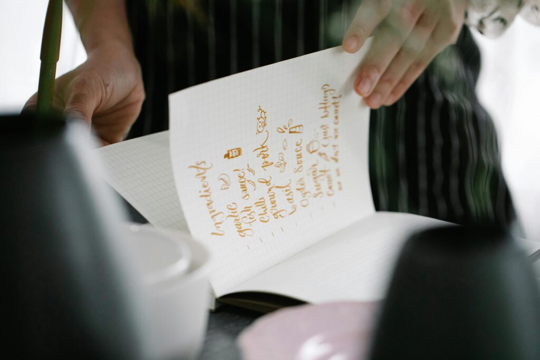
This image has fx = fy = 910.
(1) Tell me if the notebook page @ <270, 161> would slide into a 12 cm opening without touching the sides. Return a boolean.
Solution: false
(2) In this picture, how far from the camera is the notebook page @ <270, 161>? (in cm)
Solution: 64.9 cm
